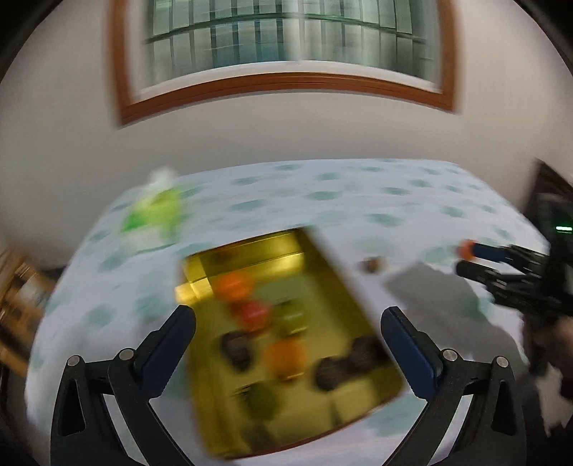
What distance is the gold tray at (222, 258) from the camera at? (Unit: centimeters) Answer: roughly 27.9 centimeters
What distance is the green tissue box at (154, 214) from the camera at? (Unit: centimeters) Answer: roughly 33.2 centimeters
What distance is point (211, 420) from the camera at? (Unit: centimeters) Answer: roughly 13.8 centimeters
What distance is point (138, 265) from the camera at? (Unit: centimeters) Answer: roughly 31.6 centimeters
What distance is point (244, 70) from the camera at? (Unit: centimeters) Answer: roughly 63.0 centimeters
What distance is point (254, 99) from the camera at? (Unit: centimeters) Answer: roughly 66.0 centimeters
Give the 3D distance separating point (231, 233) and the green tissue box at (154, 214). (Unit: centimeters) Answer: roughly 14.4 centimeters
